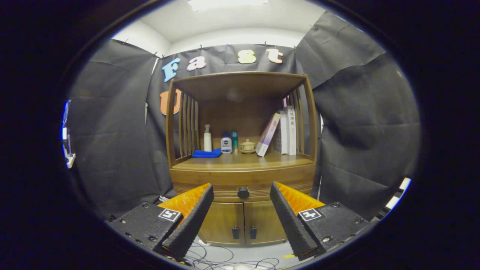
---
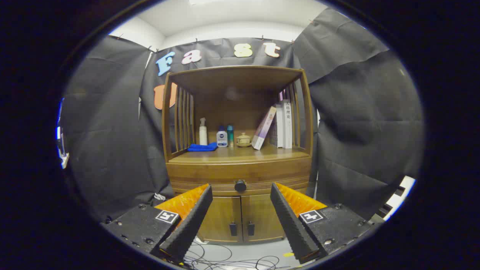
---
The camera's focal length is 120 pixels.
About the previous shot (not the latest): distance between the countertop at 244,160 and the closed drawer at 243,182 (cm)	13.7
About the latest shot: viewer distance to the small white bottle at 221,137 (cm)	69.5
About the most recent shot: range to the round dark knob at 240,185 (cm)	35.7
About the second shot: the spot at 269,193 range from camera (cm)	39.7
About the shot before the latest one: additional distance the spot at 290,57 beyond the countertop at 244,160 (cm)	48.7
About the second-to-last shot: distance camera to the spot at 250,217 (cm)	37.4
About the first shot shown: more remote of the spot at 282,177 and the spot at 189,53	spot at 189,53
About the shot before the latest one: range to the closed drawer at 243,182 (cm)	37.3
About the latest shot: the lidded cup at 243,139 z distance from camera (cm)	66.5
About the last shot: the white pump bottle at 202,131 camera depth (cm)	68.5
